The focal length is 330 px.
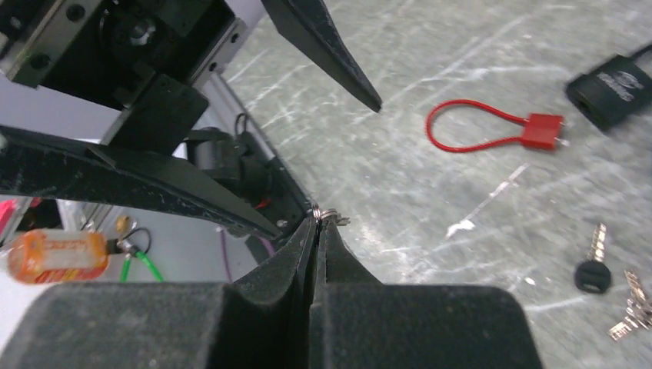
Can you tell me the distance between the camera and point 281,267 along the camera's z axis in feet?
0.288

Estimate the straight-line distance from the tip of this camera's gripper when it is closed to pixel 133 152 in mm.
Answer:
91

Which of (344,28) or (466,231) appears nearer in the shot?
(466,231)

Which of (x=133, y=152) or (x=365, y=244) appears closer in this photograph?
(x=133, y=152)

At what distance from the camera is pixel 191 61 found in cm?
17.3

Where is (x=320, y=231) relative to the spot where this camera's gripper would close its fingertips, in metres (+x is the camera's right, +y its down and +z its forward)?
(0.001, -0.001, -0.026)

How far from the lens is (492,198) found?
358 millimetres

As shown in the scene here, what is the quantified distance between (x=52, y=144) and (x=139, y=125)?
0.149 feet

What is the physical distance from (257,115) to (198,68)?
0.403 metres

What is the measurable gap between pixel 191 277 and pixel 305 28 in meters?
0.548

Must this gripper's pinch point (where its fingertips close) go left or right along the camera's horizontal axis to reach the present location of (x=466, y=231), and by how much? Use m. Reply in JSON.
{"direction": "right", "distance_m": 0.154}

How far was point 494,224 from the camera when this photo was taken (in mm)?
352

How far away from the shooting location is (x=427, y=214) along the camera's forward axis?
39.1cm

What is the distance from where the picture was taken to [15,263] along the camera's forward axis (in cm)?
62.1

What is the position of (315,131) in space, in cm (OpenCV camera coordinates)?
(-2.5, -7.6, 50.0)

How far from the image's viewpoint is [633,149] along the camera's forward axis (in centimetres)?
30.3

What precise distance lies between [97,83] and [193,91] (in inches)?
1.67

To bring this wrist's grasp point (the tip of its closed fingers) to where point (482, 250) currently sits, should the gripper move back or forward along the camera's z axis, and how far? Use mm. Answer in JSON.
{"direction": "forward", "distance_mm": 205}

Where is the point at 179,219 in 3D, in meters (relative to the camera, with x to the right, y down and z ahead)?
(-0.287, 0.069, 0.626)

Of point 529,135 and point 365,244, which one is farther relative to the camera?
point 365,244

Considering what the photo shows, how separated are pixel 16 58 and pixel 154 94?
5.0cm

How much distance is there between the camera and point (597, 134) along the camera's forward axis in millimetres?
320

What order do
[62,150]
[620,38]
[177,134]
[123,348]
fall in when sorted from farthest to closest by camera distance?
[620,38]
[177,134]
[62,150]
[123,348]

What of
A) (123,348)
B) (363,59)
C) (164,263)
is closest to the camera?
(123,348)

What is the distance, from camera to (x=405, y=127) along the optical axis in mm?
425

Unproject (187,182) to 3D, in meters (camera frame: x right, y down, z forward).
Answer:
(-0.070, 0.000, 0.162)

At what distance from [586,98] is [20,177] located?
399mm
